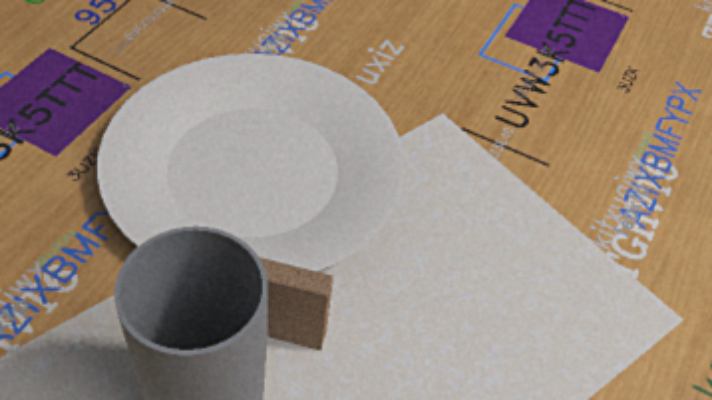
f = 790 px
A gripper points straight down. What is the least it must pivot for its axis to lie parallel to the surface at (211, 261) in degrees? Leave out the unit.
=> 0
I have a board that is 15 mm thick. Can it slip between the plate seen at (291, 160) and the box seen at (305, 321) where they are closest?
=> no
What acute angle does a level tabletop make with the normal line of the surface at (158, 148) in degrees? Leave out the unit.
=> 69
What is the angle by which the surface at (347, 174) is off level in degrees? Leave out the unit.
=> 20
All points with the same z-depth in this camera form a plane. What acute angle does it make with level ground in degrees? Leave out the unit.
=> 40
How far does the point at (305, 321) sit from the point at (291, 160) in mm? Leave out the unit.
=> 148
